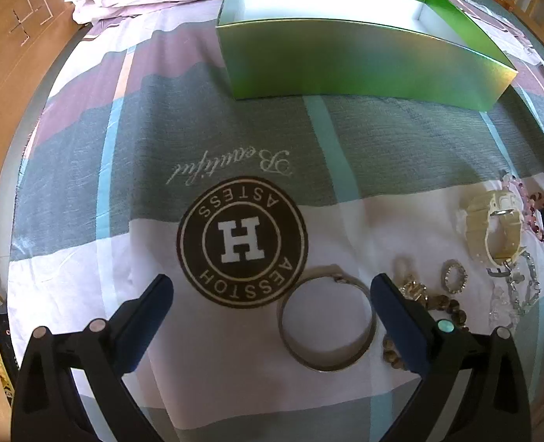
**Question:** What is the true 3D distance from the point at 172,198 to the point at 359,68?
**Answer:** 6 inches

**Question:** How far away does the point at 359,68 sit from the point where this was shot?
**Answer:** 6 inches

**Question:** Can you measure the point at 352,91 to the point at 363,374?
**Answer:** 8 inches

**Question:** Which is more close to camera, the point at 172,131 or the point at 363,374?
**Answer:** the point at 363,374

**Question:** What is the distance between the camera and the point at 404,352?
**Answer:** 3 inches

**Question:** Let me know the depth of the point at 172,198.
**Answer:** 6 inches

